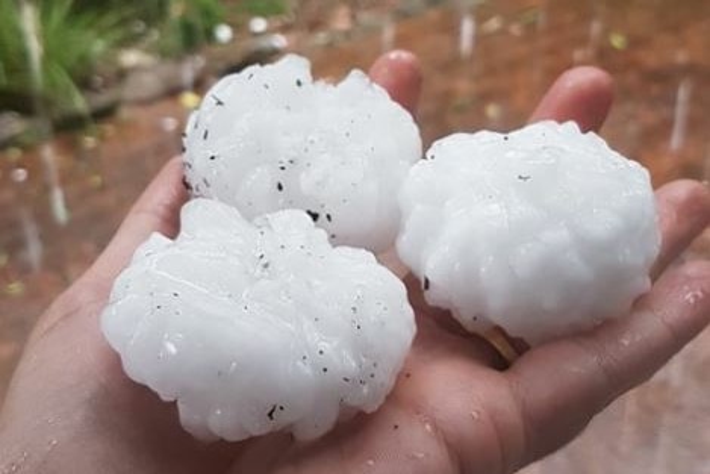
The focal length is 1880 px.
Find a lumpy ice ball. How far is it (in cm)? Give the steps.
Position in the image: (259, 324)
Edge pixels: (111, 303), (407, 346)
Size in pixels = √((407 − 111)² + (346 − 303)²) = 299 px
True size ≈ 7.0 cm
Distance = focal length × true size ÷ size in pixels = 1880 × 7.0 ÷ 299 = 44.0 cm
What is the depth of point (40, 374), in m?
0.47
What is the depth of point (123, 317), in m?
0.44
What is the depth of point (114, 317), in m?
0.44
